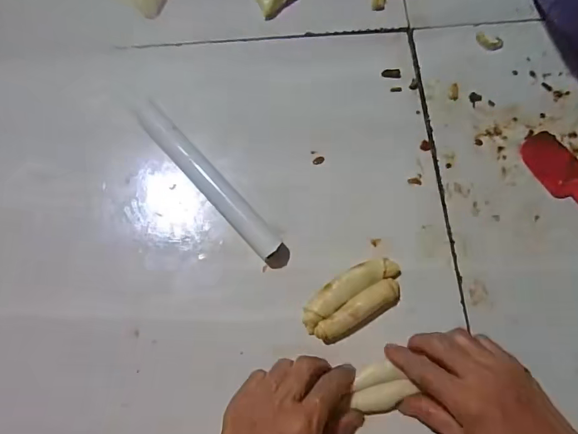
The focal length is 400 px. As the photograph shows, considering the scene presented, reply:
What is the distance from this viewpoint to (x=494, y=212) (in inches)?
16.10

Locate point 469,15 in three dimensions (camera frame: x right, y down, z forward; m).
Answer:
(0.282, -0.313, 0.616)

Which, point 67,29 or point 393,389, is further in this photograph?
point 67,29

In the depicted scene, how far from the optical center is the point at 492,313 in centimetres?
38.2

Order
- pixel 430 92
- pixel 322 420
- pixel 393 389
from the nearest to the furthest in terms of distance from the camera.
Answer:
pixel 322 420, pixel 393 389, pixel 430 92

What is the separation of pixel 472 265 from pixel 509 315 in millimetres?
57

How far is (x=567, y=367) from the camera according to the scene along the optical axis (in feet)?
1.210

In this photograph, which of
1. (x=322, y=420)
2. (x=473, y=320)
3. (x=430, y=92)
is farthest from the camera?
(x=430, y=92)

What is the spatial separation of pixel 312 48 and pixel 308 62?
0.017 meters

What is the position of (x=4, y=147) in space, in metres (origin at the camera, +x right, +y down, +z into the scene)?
(-0.313, -0.077, 0.456)

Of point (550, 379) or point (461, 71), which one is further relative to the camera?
point (461, 71)

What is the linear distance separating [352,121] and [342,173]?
68 mm

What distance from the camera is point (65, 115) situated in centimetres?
48.3

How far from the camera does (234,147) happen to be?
1.617 ft

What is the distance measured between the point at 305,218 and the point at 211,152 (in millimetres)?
142

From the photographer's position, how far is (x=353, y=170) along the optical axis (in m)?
0.520

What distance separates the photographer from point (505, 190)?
0.416 meters

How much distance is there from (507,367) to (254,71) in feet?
1.318

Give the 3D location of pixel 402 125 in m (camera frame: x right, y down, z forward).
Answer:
(0.142, -0.114, 0.498)

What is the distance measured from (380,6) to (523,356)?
0.416m

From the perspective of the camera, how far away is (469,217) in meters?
0.407

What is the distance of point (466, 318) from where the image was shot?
37.9 centimetres

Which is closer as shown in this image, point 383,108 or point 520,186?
point 520,186
